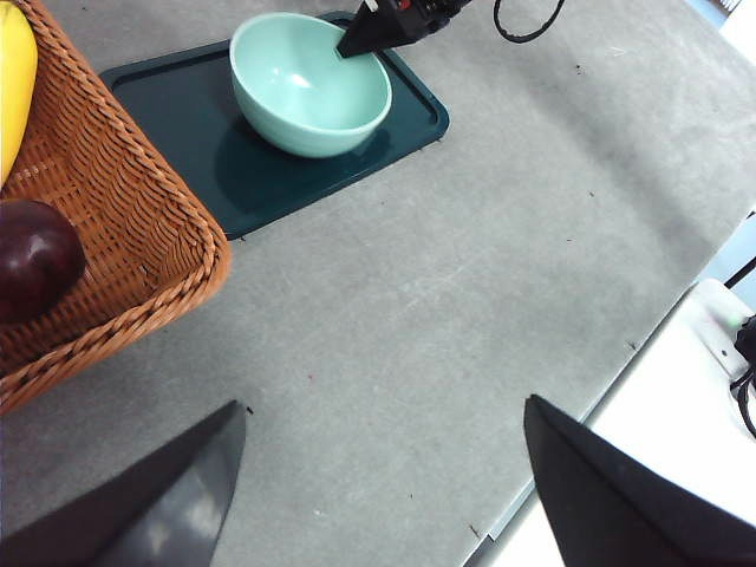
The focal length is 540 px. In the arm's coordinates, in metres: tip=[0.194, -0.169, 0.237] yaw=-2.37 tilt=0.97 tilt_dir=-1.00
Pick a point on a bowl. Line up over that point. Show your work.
Bowl: at (313, 100)
Going straight down, the gripper lands at: (278, 548)
Gap right in the image: about -0.010 m (measured parallel to the ground, though from here the point appears right of the landing spot)
Gap up in the image: about 0.342 m
Image right, in the arm's axes = (cos(yaw), sin(yaw)) = (cos(-2.37), sin(-2.37)) = (-0.717, -0.697)
Image up, in the arm's axes = (-sin(yaw), cos(yaw)) = (0.697, -0.717)
Move = gap right * image right + gap up * image up = -0.010 * (-0.717, -0.697) + 0.342 * (0.697, -0.717) = (0.246, -0.238) m
Goal = tip + move = (0.194, -0.169) + (0.246, -0.238) = (0.440, -0.407) m
Length of the move = sqrt(0.246^2 + (-0.238)^2) = 0.342 m
Lined up before moving (within 0.02 m)? 0.342 >= 0.02, so no
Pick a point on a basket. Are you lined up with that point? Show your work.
Basket: at (158, 254)
Going straight down, the gripper lands at: (278, 548)
Gap right in the image: about -0.093 m
Gap up in the image: about 0.154 m
Image right, in the arm's axes = (cos(yaw), sin(yaw)) = (cos(-2.37), sin(-2.37)) = (-0.717, -0.697)
Image up, in the arm's axes = (-sin(yaw), cos(yaw)) = (0.697, -0.717)
Move = gap right * image right + gap up * image up = -0.093 * (-0.717, -0.697) + 0.154 * (0.697, -0.717) = (0.174, -0.046) m
Goal = tip + move = (0.194, -0.169) + (0.174, -0.046) = (0.368, -0.215) m
Length of the move = sqrt(0.174^2 + (-0.046)^2) = 0.180 m
Lined up (within 0.02 m)? 0.180 >= 0.02, so no
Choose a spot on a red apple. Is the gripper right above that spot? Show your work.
Red apple: at (43, 260)
Going straight down, the gripper lands at: (278, 548)
Gap right in the image: about -0.137 m
Gap up in the image: about 0.115 m
Image right, in the arm's axes = (cos(yaw), sin(yaw)) = (cos(-2.37), sin(-2.37)) = (-0.717, -0.697)
Image up, in the arm's axes = (-sin(yaw), cos(yaw)) = (0.697, -0.717)
Move = gap right * image right + gap up * image up = -0.137 * (-0.717, -0.697) + 0.115 * (0.697, -0.717) = (0.178, 0.013) m
Goal = tip + move = (0.194, -0.169) + (0.178, 0.013) = (0.372, -0.156) m
Length of the move = sqrt(0.178^2 + 0.013^2) = 0.178 m
Lined up (within 0.02 m)? 0.178 >= 0.02, so no
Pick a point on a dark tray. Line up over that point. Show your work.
Dark tray: at (177, 95)
Going straight down, the gripper lands at: (278, 548)
Gap right in the image: about -0.115 m
Gap up in the image: about 0.311 m
Image right, in the arm's axes = (cos(yaw), sin(yaw)) = (cos(-2.37), sin(-2.37)) = (-0.717, -0.697)
Image up, in the arm's axes = (-sin(yaw), cos(yaw)) = (0.697, -0.717)
Move = gap right * image right + gap up * image up = -0.115 * (-0.717, -0.697) + 0.311 * (0.697, -0.717) = (0.299, -0.143) m
Goal = tip + move = (0.194, -0.169) + (0.299, -0.143) = (0.493, -0.312) m
Length of the move = sqrt(0.299^2 + (-0.143)^2) = 0.331 m
Lined up before moving (within 0.02 m)? 0.331 >= 0.02, so no
